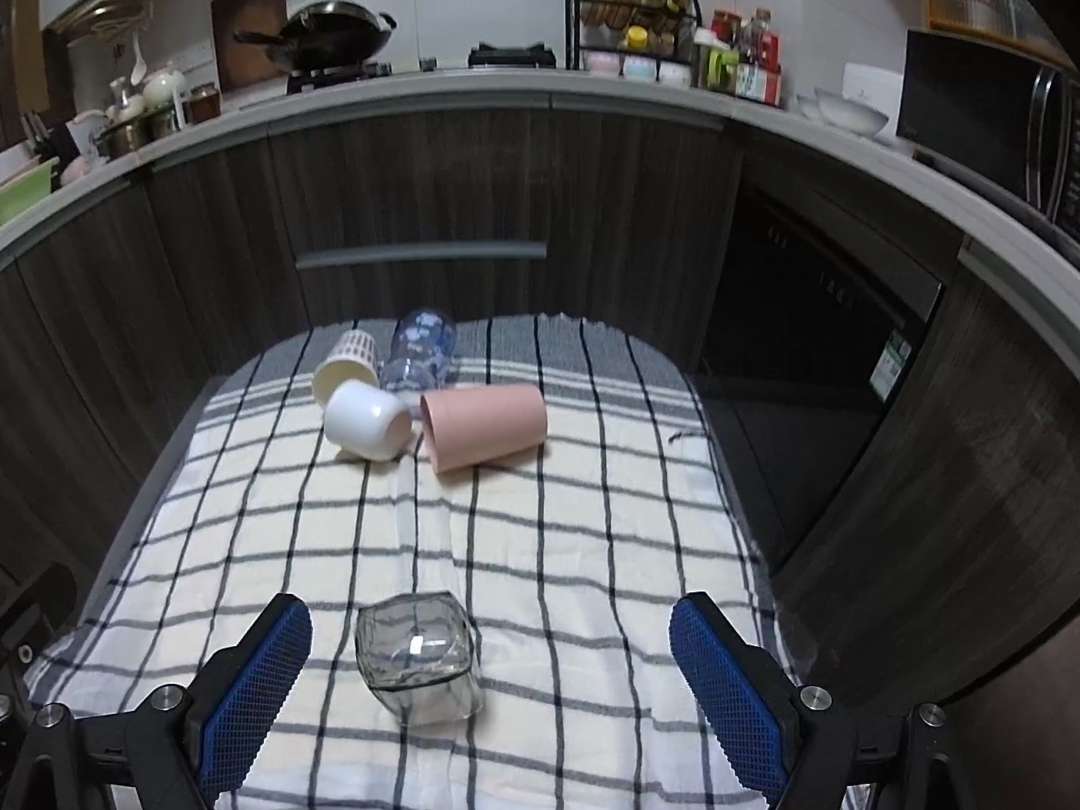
The checked cloth at [583, 808] is the target. Which way does the white cup at [365, 419] have to move in the image to reach it, right or left? -> right
Using the checked cloth at [583, 808] as the baseline, is the white cup at [365, 419] farther from the camera or closer to it? -> farther
Is the width of the white cup at [365, 419] shorter than 20 cm? -> yes
Along the camera's depth axis, is the checked cloth at [583, 808] closer or farther than the paper cup at [472, 426]? -> closer
Which way, up or down in the image, would the paper cup at [472, 426] have to slide to end up at the checked cloth at [583, 808]? -> down
